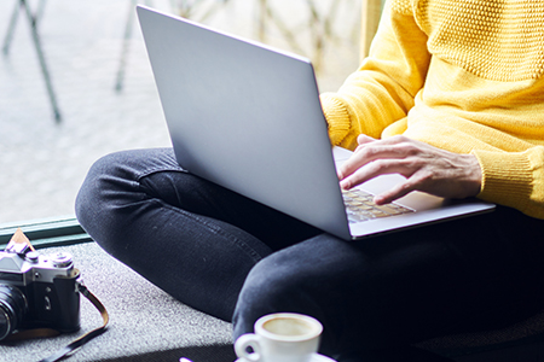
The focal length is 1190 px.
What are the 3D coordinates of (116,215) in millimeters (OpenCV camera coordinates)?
(-244, 54, 1861)

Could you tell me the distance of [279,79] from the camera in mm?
1512

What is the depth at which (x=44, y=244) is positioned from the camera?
2.22 m

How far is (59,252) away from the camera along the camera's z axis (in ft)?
6.65

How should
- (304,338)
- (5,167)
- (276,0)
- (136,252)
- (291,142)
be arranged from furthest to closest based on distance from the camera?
(276,0) → (5,167) → (136,252) → (291,142) → (304,338)

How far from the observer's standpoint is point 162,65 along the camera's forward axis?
177 centimetres

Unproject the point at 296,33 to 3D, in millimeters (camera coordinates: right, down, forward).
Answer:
(101, -601, 4796)

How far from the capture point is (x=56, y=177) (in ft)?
11.4

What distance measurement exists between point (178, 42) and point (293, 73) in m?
0.27

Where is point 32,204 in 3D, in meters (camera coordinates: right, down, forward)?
(-0.66, 0.07, 3.28)

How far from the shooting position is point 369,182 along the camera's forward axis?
1.78 metres

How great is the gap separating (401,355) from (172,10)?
336cm

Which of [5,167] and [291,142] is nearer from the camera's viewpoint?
[291,142]

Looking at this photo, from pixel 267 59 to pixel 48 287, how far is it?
499 millimetres

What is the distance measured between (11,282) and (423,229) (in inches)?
23.7

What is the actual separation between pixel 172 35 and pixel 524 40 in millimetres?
548

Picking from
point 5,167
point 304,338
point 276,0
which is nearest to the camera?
point 304,338

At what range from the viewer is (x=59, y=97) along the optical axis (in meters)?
4.05

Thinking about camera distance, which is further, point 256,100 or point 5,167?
point 5,167

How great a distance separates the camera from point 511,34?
184cm

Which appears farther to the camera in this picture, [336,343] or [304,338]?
[336,343]

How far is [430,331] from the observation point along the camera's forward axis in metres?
1.67

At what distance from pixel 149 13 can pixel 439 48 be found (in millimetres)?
512
